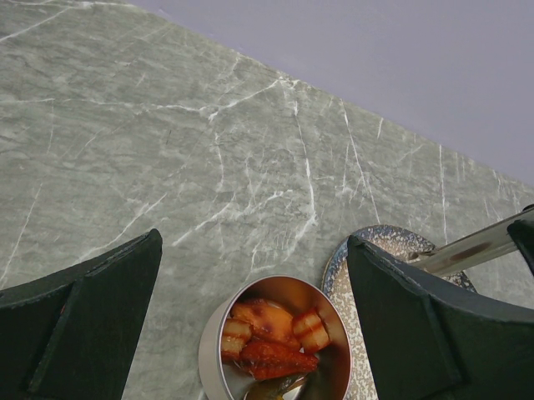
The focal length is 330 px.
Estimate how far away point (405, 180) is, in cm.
53.6
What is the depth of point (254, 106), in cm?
46.0
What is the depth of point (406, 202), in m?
0.51
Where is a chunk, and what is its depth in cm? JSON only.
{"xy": [269, 320], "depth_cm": 29.3}
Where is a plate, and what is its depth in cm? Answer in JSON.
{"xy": [395, 241], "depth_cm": 43.4}
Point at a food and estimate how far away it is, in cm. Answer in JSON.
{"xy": [309, 328], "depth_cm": 28.3}
